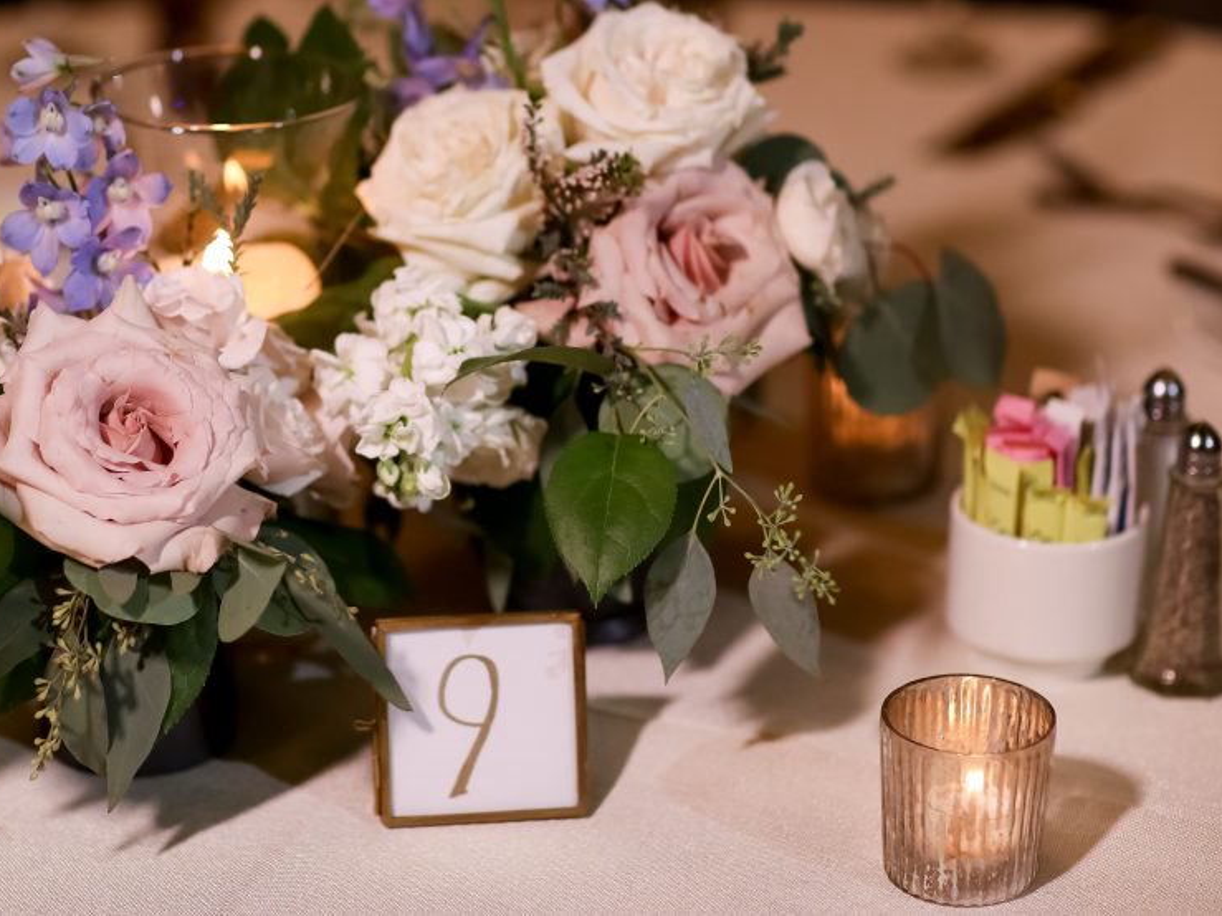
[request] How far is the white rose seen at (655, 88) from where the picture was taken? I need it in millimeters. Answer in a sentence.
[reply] Judging by eye, the white rose seen at (655, 88) is 1190 millimeters from the camera.
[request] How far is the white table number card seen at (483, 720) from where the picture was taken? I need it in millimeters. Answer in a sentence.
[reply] Judging by eye, the white table number card seen at (483, 720) is 1133 millimeters from the camera.
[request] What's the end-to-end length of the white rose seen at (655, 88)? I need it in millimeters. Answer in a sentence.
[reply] The physical length of the white rose seen at (655, 88) comes to roughly 88 millimeters.
